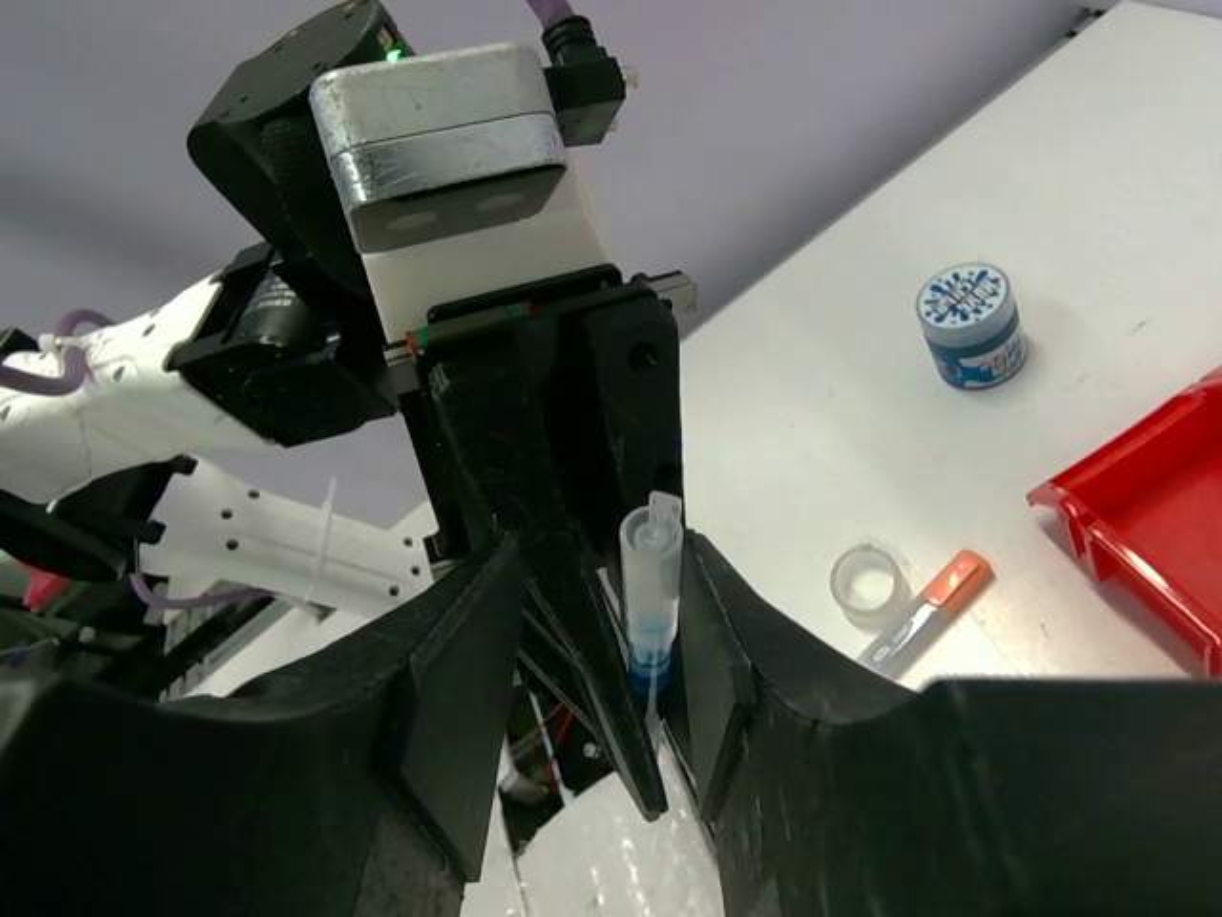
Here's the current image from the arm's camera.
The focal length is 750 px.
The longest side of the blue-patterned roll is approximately 9.1 centimeters.
